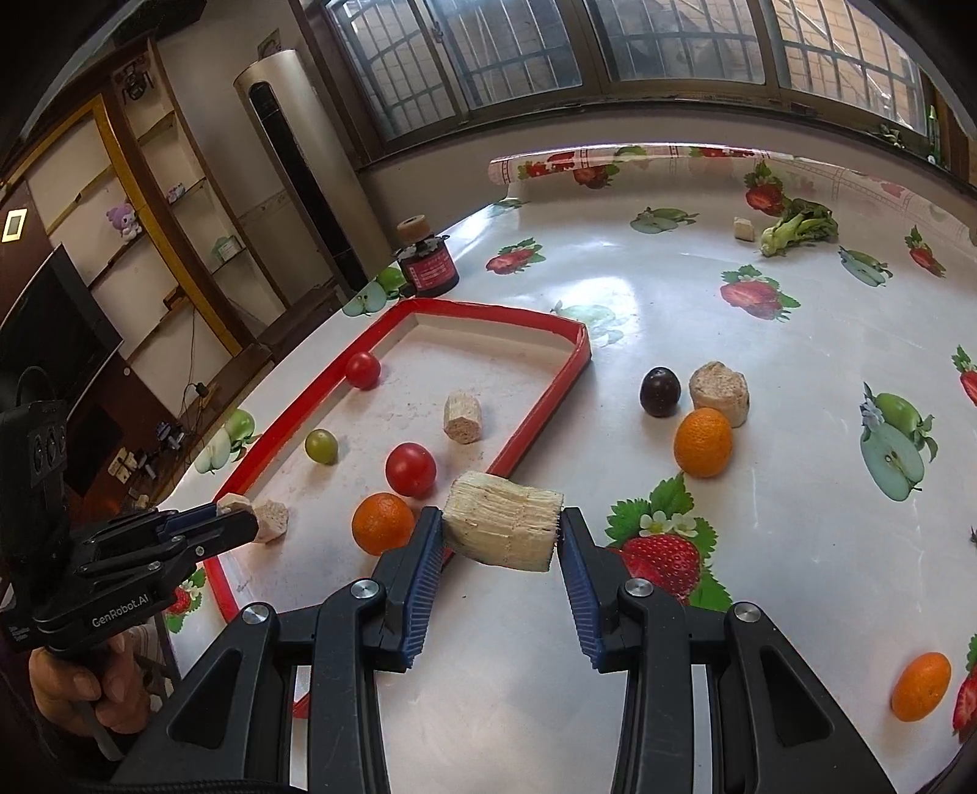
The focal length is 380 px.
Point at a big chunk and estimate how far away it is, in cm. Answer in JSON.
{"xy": [501, 529], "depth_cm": 11.2}
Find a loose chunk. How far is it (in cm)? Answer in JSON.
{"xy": [272, 520], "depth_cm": 23.0}
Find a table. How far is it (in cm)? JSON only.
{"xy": [672, 318], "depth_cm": 26.9}
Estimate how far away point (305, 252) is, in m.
1.80
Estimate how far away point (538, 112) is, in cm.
103.1
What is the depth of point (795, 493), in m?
0.15
